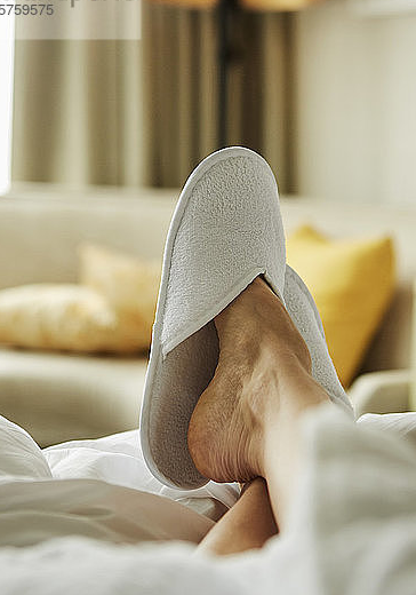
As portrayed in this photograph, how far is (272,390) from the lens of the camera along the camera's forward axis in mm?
880

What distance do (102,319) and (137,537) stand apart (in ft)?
5.38

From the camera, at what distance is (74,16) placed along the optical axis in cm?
310

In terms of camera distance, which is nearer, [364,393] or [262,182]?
[262,182]

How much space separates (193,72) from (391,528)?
3106 mm

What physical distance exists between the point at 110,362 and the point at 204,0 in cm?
133

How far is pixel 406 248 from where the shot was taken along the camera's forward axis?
224cm

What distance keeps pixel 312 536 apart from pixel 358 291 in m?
1.84

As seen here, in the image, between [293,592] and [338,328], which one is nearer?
[293,592]

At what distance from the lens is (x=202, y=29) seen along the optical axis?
328 centimetres

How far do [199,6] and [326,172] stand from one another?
28.5 inches

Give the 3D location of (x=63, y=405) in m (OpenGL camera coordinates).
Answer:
(-0.36, -0.27, -2.19)

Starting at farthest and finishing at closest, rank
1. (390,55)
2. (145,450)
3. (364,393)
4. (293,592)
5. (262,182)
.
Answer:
1. (390,55)
2. (364,393)
3. (262,182)
4. (145,450)
5. (293,592)

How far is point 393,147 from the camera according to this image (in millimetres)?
2851

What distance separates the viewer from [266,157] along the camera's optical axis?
10.9ft

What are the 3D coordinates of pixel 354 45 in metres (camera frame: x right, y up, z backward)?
(0.49, 0.85, -2.94)

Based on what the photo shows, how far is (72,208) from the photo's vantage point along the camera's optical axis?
2.66 m

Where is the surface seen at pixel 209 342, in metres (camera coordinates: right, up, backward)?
(0.00, -0.06, -1.16)

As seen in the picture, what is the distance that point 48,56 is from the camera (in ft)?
10.2

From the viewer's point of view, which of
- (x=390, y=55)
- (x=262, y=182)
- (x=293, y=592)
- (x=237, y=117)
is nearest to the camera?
(x=293, y=592)

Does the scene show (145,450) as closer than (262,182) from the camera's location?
Yes

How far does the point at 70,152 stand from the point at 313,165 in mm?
887

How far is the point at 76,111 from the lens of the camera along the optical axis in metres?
3.16
